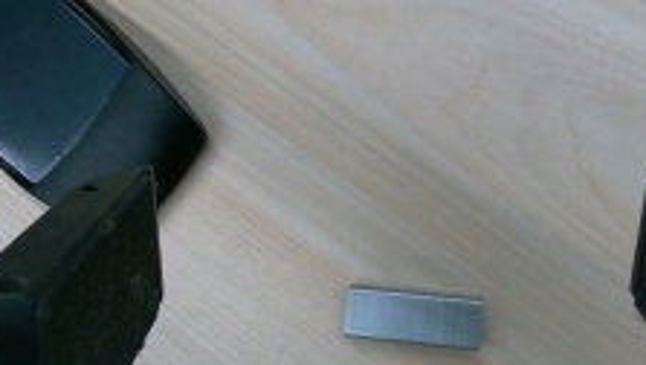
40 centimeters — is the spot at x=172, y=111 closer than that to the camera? Yes.
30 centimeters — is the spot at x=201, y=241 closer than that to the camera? Yes.
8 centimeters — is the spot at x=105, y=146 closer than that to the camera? No.
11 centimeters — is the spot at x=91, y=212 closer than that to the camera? Yes.
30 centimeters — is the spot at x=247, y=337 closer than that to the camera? Yes.
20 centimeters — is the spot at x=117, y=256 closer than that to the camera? Yes.
